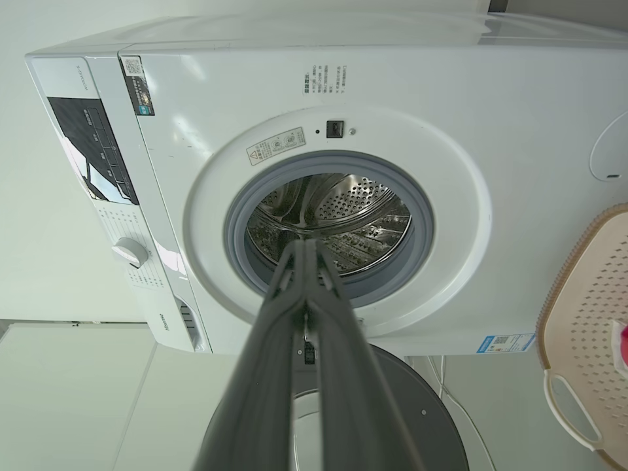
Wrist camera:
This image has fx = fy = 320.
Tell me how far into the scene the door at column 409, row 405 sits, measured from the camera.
Somewhere near 59.1 cm.
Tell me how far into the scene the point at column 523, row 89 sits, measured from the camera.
Somewhere near 37.6 cm.
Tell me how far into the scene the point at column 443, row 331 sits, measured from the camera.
Somewhere near 67.5 cm.
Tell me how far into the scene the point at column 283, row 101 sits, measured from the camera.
Somewhere near 37.3 cm.
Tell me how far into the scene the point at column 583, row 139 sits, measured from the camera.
Somewhere near 41.8 cm.
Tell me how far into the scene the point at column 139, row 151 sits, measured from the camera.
Somewhere near 41.2 cm.
